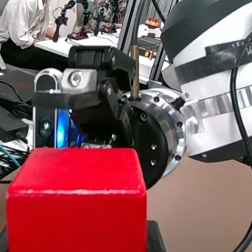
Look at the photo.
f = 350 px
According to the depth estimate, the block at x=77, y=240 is 0.125 m from the camera.
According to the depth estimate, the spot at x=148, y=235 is 0.146 m from the camera.
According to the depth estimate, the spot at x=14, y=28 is 2.584 m from the camera.
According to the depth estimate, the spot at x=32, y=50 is 2.573 m from the camera.
